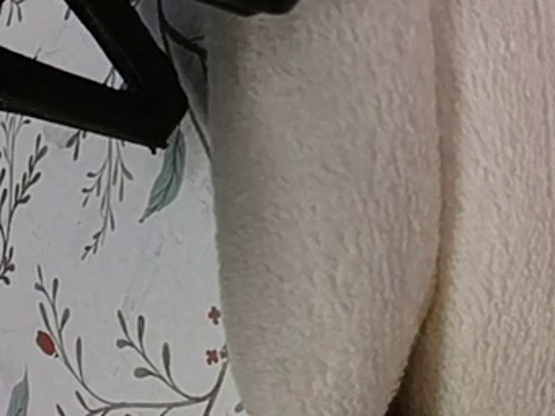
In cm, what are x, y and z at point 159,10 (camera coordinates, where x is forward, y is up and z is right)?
(14.9, 5.5, -3.4)

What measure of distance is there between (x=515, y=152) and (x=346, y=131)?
31 millimetres

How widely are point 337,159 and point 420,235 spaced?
0.058 feet

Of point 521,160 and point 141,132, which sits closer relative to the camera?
point 521,160

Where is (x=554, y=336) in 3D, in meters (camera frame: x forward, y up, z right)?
(0.081, -0.022, 0.044)

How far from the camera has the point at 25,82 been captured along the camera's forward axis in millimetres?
113

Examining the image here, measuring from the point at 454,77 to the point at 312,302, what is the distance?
1.80 inches

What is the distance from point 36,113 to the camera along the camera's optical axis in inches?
4.53

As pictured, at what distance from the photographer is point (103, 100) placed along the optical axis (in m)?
0.12

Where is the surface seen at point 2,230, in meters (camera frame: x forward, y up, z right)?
(0.184, -0.010, -0.099)

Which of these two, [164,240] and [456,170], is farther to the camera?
[164,240]

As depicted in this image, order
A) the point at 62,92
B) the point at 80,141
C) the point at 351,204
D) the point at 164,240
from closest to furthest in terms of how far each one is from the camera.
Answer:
the point at 351,204, the point at 62,92, the point at 164,240, the point at 80,141

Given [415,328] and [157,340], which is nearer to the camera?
[415,328]

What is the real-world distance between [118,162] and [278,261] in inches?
3.51

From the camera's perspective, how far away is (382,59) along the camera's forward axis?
0.256 feet

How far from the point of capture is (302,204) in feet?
0.26

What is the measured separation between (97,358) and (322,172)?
10.9 centimetres

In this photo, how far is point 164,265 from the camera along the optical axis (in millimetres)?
142

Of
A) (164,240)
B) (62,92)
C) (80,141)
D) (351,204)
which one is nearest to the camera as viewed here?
(351,204)

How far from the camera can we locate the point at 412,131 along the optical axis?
0.08 metres

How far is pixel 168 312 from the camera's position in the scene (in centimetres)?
14.1

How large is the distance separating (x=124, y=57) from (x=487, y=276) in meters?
0.09

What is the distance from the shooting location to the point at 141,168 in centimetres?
14.8
